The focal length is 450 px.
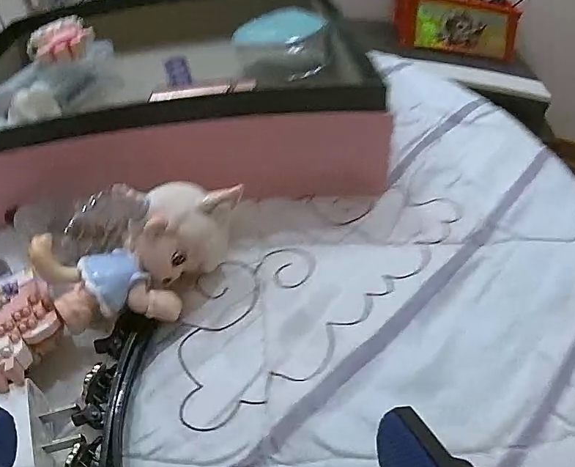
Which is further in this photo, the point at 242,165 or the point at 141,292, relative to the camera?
the point at 242,165

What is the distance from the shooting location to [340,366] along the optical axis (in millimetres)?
156

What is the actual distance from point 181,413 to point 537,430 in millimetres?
130

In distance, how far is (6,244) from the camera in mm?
202

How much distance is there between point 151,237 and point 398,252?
10.4cm

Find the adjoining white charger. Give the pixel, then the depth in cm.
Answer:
[27, 449], 11.4 cm

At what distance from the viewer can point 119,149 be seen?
0.19 m

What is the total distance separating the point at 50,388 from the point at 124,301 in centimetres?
4.7

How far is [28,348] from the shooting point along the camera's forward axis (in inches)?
5.72

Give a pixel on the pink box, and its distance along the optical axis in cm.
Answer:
(145, 165), 19.9 cm

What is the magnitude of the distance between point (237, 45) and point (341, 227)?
0.493ft

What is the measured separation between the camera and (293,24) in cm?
29.0

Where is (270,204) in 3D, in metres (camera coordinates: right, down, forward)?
(-0.008, -0.014, 0.215)

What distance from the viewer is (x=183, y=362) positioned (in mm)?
158

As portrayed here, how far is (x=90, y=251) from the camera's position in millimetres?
193

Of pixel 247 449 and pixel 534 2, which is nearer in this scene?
pixel 247 449

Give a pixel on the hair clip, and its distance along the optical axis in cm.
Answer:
(106,429), 13.1 cm

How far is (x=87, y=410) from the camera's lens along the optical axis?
134 millimetres

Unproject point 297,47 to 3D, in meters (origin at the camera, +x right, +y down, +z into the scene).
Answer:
(0.011, -0.122, 0.281)
